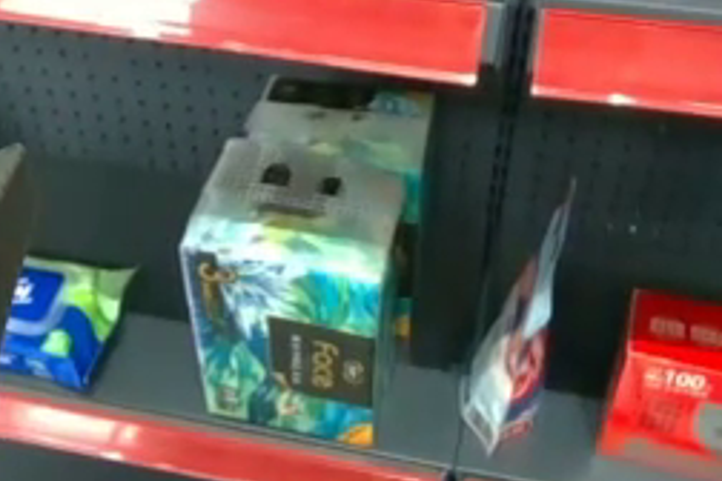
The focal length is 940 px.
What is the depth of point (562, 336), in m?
0.795
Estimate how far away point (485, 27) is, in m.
0.440
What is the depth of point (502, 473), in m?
0.698
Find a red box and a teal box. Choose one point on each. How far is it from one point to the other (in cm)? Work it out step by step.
Red box: at (711, 399), depth ≈ 64.6 cm
Teal box: at (290, 230), depth ≈ 61.4 cm
Gap across the image ≈ 31.0 cm
Depth gap = 64.6 - 61.4 = 3.2 cm
Distance = sqrt(gap across the image^2 + depth gap^2) = sqrt(31.0^2 + 3.2^2) = 31.2 cm
